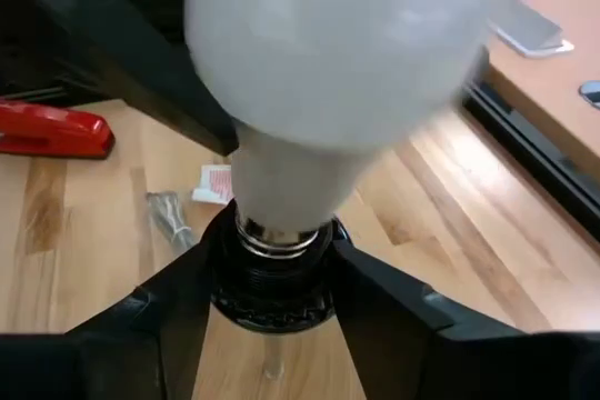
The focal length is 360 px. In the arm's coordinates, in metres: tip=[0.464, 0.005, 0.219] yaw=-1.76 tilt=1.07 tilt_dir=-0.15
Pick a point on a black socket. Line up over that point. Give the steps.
Black socket: pixel (273, 282)
Going straight down, the gripper lands at: (282, 257)
Error right in the picture: about -0.003 m
Error up in the picture: about -0.009 m
Picture right, in the arm's axes = (cos(yaw), sin(yaw)) = (cos(-1.76), sin(-1.76)) = (-0.188, -0.982)
Picture up, in the arm's axes = (-sin(yaw), cos(yaw)) = (0.982, -0.188)
Move = error right * picture right + error up * picture up = -0.003 * (-0.188, -0.982) + (-0.009) * (0.982, -0.188) = (-0.008, 0.005) m
Target = tip + move = (0.464, 0.005) + (-0.008, 0.005) = (0.456, 0.010) m
Length of the move = sqrt((-0.008)^2 + 0.005^2) = 0.009 m
Lined up before the move (within 0.02 m)? 0.009 < 0.02, so yes
